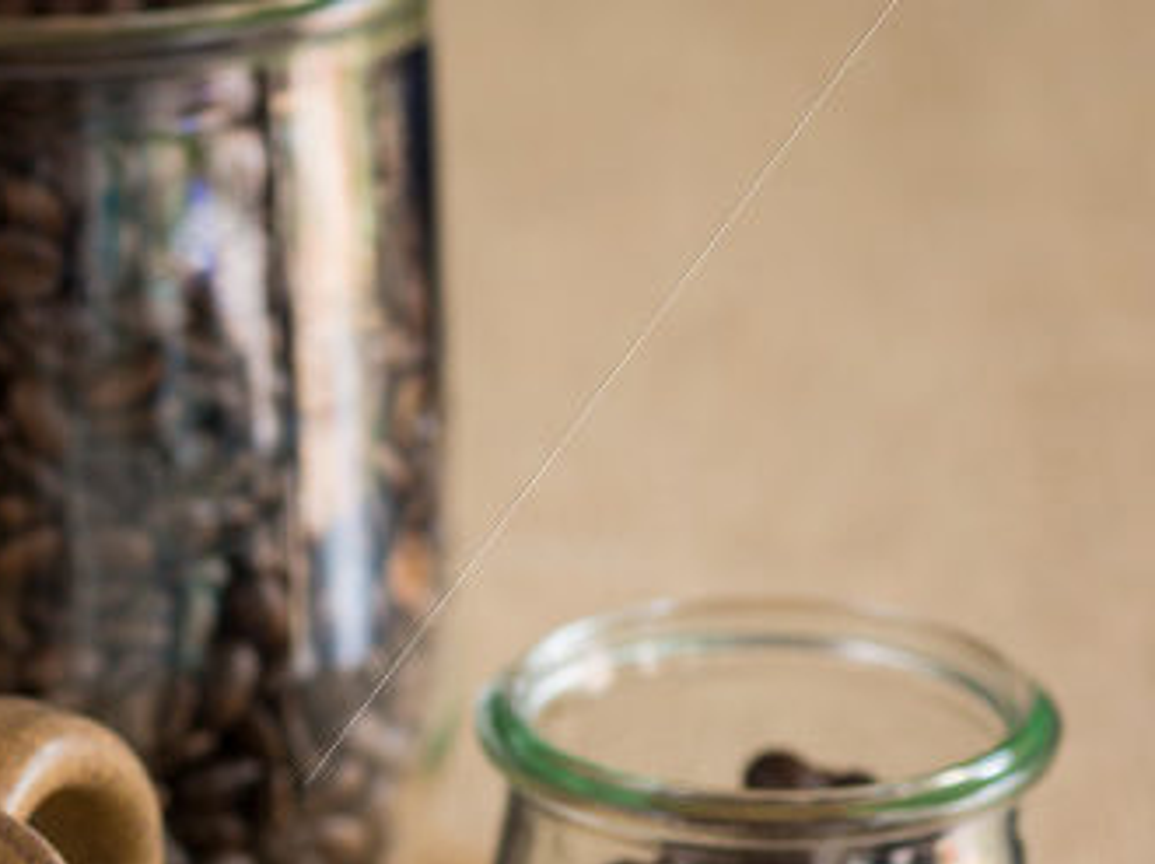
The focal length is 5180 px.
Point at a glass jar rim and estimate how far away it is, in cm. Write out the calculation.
Position in the image: (764, 634)
Endpoints: (477, 711), (1058, 718)
Span in the image = √((1058 - 477)² + (718 - 711)²) = 581 px
True span ≈ 6.9 cm
Distance from the camera = focal length · true span / span in the image = 5180 · 6.9 / 581 = 61.5 cm
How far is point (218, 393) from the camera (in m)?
0.648
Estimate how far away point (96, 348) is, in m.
0.640
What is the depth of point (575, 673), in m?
0.635
